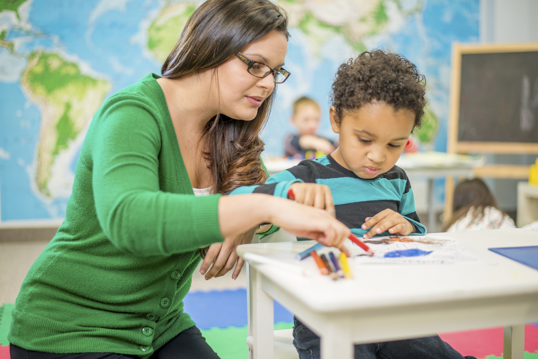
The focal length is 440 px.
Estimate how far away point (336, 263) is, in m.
0.69
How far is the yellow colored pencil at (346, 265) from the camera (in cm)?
68.9
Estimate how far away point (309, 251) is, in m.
0.78
